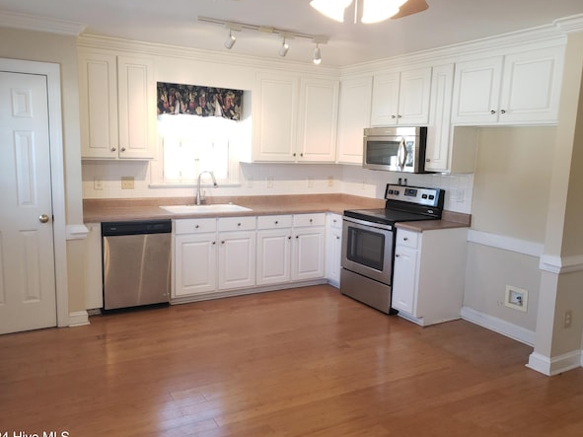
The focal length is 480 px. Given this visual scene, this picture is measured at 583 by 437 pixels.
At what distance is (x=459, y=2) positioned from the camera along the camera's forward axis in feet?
9.55

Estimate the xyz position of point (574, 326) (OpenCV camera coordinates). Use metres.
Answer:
(2.06, 0.78, 3.52)

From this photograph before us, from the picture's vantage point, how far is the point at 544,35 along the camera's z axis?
343cm

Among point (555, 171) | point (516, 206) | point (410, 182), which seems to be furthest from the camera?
point (410, 182)

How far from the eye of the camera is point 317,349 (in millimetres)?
3660

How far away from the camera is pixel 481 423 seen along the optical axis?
276 cm

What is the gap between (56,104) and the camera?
3.66 m

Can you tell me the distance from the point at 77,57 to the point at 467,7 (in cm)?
286

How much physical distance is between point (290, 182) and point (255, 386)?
2949 millimetres

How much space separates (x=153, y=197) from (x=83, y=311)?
1.32 m

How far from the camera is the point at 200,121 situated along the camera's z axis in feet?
16.5

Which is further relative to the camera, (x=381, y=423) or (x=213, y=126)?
(x=213, y=126)

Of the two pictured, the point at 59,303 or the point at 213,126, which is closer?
the point at 59,303

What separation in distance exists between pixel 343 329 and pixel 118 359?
71.1 inches

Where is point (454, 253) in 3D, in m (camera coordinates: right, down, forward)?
(1.45, 0.31, 4.30)

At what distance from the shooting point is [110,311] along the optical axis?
4.23 m

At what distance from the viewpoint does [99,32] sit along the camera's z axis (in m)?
3.94

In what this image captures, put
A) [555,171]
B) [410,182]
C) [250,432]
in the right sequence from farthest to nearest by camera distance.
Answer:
[410,182], [555,171], [250,432]

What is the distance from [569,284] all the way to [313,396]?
78.0 inches

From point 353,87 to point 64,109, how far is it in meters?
2.90

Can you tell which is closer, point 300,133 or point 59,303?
point 59,303

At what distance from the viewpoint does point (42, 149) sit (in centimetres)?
365

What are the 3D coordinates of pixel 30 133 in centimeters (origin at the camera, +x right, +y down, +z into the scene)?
(-197, -64, 360)
